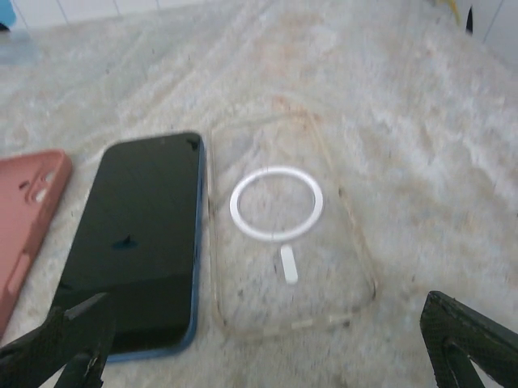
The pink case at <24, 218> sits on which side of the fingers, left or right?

left

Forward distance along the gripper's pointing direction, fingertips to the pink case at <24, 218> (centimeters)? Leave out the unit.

9.8

